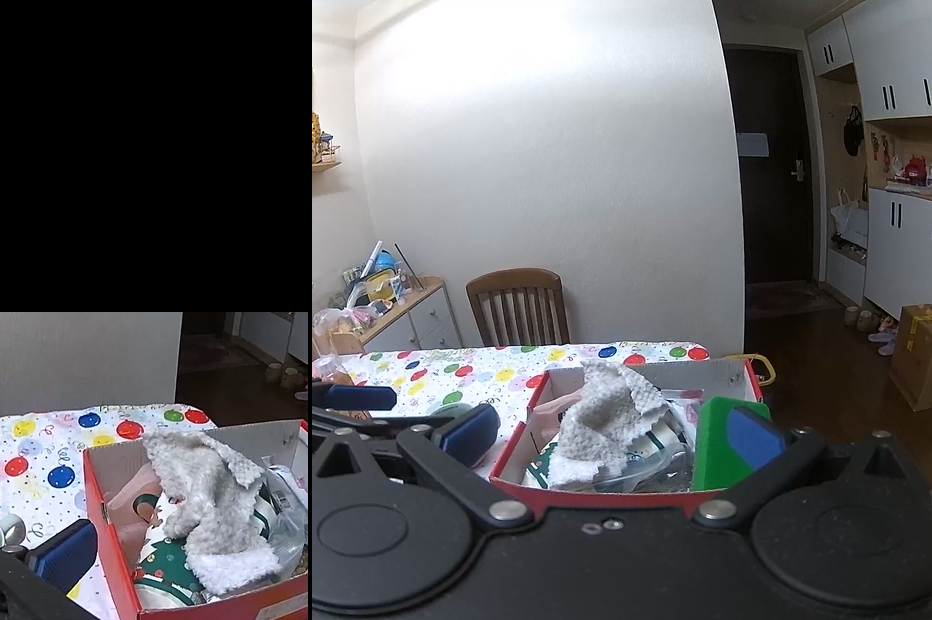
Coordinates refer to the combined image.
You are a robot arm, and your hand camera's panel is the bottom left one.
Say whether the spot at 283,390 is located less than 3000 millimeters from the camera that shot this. Yes.
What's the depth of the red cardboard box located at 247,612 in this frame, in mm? About 296 millimeters.
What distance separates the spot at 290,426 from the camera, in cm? About 47.6 centimeters.
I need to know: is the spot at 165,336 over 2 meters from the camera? No.
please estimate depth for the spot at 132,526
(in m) About 0.367 meters.
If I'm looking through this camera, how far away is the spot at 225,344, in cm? About 303.1 centimeters.
